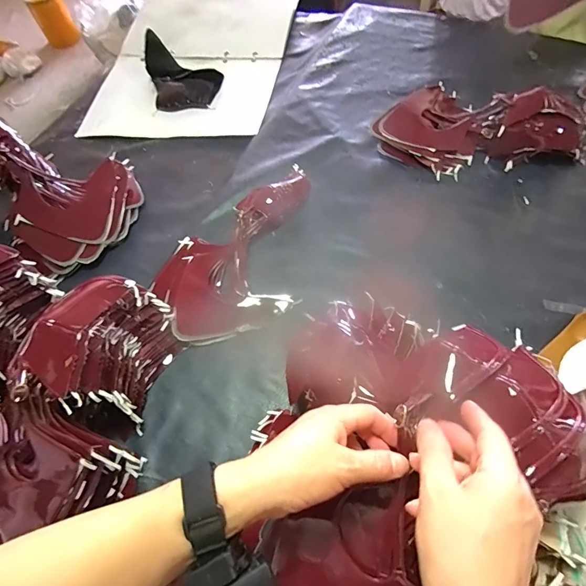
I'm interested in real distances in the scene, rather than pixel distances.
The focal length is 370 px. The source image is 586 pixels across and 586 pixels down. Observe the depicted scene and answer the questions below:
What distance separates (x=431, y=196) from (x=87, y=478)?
0.678m

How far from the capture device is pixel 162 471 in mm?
512

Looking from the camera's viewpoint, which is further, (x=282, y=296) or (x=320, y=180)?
(x=320, y=180)

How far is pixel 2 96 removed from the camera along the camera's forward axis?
2.049 metres

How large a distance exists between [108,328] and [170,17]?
96.1 cm

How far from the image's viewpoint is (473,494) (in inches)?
8.99

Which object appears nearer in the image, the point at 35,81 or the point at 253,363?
the point at 253,363

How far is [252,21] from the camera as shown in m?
1.048

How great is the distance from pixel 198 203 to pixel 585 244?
0.693m

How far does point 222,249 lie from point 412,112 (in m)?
0.452

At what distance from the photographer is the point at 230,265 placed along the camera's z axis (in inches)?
24.98

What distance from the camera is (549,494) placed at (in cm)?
30.5

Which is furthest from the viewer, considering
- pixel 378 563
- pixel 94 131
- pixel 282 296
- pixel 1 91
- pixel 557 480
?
pixel 1 91

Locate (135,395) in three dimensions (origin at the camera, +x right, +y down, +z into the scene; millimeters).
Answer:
(-218, 142, 515)

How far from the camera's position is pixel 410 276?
24.49 inches

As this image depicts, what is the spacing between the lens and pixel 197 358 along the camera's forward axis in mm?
578

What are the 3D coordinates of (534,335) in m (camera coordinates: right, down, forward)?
(0.363, 0.064, 0.560)

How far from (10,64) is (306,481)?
2677 millimetres

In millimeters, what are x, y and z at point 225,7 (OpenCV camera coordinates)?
(-185, -786, 1024)

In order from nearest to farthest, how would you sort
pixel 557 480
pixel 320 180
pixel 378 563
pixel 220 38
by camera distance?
1. pixel 557 480
2. pixel 378 563
3. pixel 320 180
4. pixel 220 38

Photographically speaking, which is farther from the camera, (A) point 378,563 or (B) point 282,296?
(B) point 282,296

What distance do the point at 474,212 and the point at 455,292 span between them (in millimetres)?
167

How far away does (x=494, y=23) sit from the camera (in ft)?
2.844
